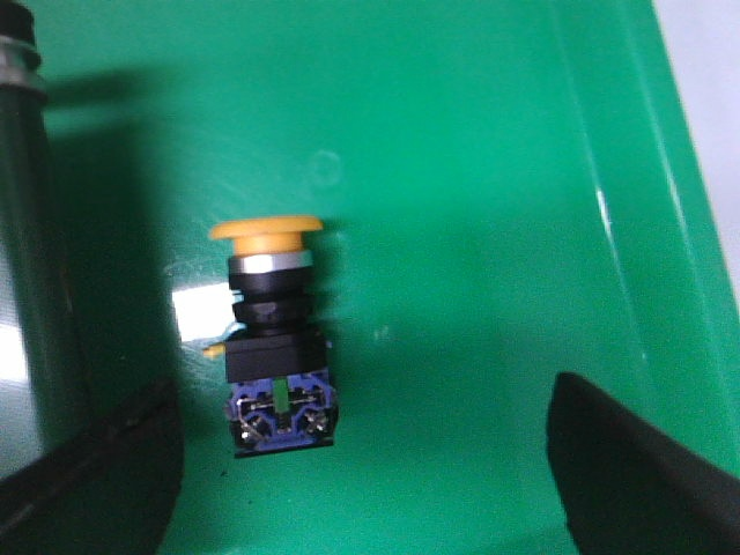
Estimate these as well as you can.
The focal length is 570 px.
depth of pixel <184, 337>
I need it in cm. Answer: approximately 22.3cm
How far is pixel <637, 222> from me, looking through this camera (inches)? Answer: approximately 9.2in
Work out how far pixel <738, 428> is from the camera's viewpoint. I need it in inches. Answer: approximately 8.3in
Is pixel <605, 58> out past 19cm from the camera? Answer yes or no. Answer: yes
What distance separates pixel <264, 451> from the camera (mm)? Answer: approximately 197mm
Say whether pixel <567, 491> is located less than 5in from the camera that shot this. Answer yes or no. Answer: yes
